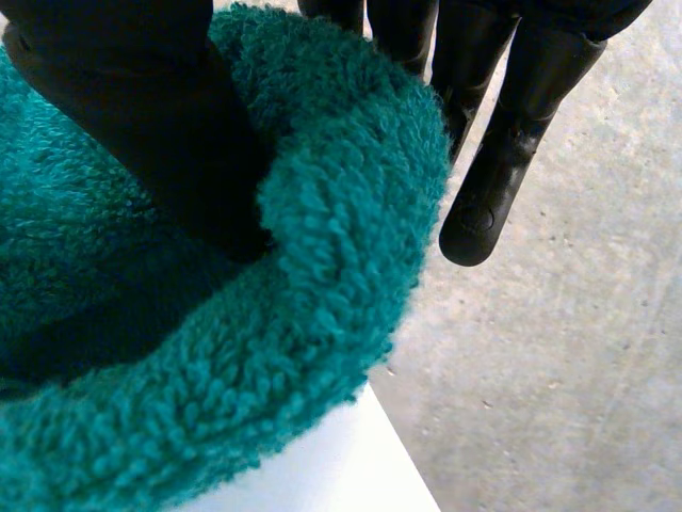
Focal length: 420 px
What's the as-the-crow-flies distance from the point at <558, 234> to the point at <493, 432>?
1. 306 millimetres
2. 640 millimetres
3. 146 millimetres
1.
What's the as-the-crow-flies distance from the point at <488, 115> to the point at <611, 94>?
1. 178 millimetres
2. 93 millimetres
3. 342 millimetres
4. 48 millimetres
1.
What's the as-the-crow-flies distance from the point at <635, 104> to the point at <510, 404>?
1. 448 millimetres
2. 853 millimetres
1.
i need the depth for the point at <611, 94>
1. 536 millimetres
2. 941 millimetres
1.
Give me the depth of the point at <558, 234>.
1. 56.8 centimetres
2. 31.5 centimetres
1.
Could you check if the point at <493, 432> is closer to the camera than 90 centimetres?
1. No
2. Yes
2.
